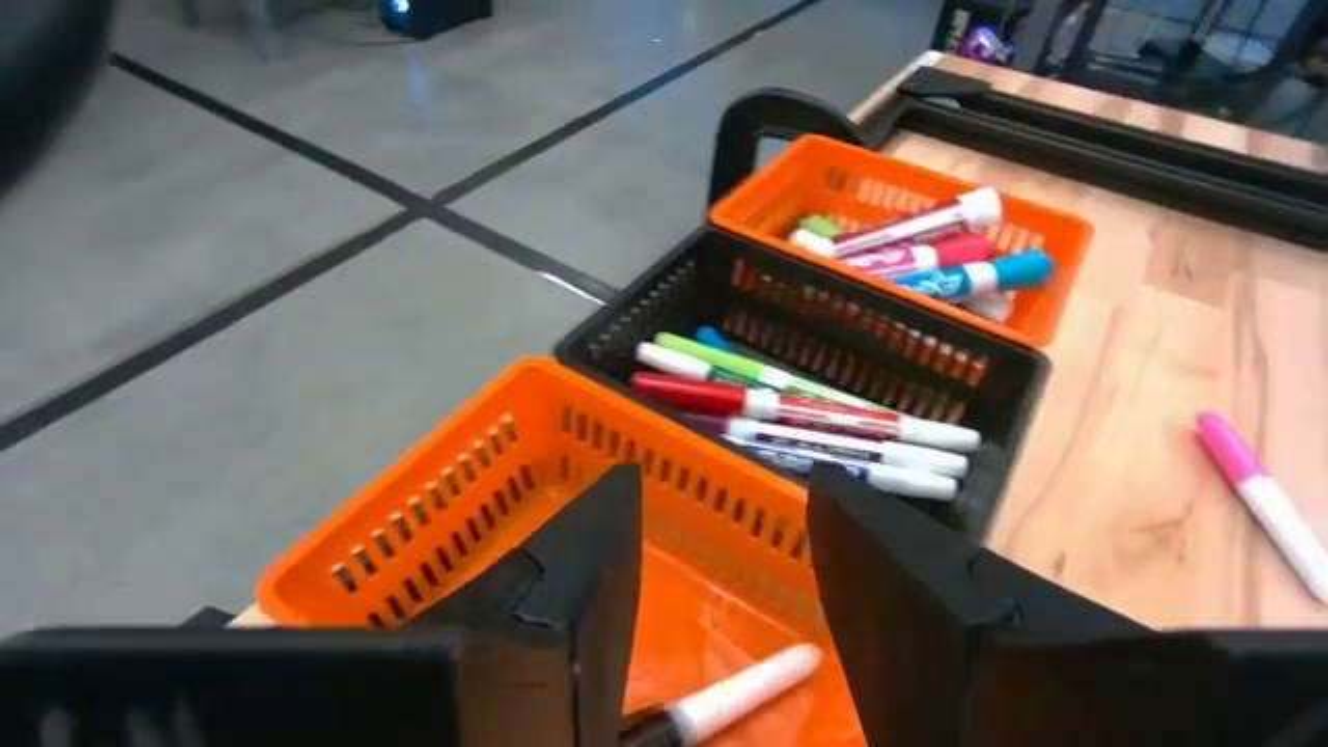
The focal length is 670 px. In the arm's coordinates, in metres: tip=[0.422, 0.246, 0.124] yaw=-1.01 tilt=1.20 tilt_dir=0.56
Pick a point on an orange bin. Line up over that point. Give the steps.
Orange bin: at (833, 179)
Going straight down, the gripper lands: below the image
Gap right in the image ≈ 0.081 m
Gap up in the image ≈ 0.287 m
Image right, in the arm's axes = (cos(yaw), sin(yaw)) = (cos(-1.01), sin(-1.01)) = (0.532, -0.847)
Image up, in the arm's axes = (-sin(yaw), cos(yaw)) = (0.847, 0.532)
Move = gap right × image right + gap up × image up = 0.081 × (0.532, -0.847) + 0.287 × (0.847, 0.532) = (0.286, 0.084) m
New position = tip + move = (0.422, 0.246) + (0.286, 0.084) = (0.708, 0.330) m
Distance to move = √(0.286² + 0.084²) = 0.298 m
Lined up before the move (within 0.02 m)? 0.298 ≥ 0.02, so no
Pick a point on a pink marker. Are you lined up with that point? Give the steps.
Pink marker: at (1260, 494)
Going straight down, the gripper lands: below the image
Gap right in the image ≈ 0.225 m
Gap up in the image ≈ 0.100 m
Image right, in the arm's axes = (cos(yaw), sin(yaw)) = (cos(-1.01), sin(-1.01)) = (0.532, -0.847)
Image up, in the arm's axes = (-sin(yaw), cos(yaw)) = (0.847, 0.532)
Move = gap right × image right + gap up × image up = 0.225 × (0.532, -0.847) + 0.100 × (0.847, 0.532) = (0.204, -0.137) m
New position = tip + move = (0.422, 0.246) + (0.204, -0.137) = (0.626, 0.109) m
Distance to move = √(0.204² + (-0.137)²) = 0.246 m
Lined up (within 0.02 m)? 0.246 ≥ 0.02, so no
